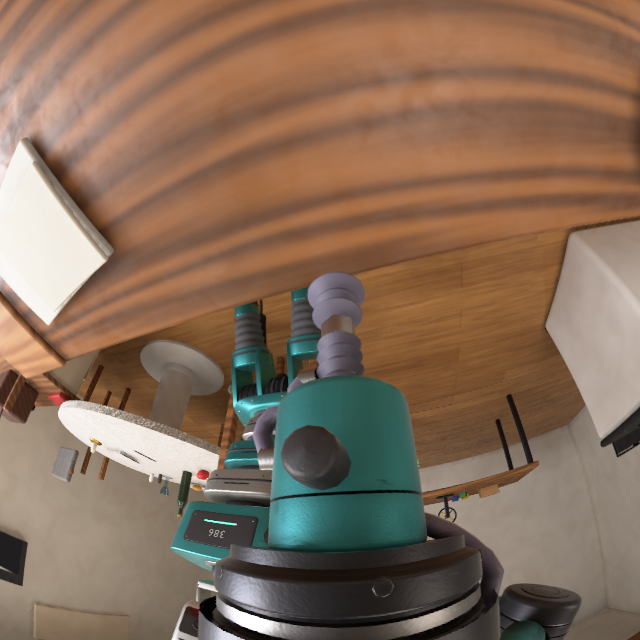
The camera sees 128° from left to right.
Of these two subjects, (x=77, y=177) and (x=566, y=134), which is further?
(x=77, y=177)

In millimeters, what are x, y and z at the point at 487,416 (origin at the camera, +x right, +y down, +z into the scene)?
(1870, 1078, 2704)

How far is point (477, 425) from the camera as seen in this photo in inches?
112.87

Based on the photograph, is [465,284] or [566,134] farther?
[465,284]

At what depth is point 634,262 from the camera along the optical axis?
2.637 feet

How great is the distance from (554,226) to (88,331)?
2.318ft

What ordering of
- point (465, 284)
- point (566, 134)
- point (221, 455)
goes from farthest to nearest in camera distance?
point (465, 284) → point (221, 455) → point (566, 134)

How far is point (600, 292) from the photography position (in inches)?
37.48

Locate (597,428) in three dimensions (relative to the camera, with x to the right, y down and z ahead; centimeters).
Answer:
(162.0, 63.3, 102.4)

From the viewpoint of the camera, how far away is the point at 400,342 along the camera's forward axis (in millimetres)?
1777

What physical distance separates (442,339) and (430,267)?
60.6 centimetres

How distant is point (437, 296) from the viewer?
4.924 feet

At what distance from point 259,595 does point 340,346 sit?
0.075 m

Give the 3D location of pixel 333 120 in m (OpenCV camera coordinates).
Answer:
(0.011, -0.164, 0.197)

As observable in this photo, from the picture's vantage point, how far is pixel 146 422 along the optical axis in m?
1.062

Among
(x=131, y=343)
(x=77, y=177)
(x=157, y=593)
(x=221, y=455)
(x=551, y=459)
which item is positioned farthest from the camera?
(x=551, y=459)

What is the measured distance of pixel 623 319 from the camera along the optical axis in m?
0.797

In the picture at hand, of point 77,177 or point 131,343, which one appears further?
point 131,343

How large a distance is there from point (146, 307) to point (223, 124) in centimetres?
26.4

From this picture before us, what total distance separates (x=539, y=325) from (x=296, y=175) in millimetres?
2169

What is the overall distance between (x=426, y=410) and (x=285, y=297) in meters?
1.812

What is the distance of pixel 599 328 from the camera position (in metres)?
1.001

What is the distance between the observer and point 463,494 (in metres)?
2.049
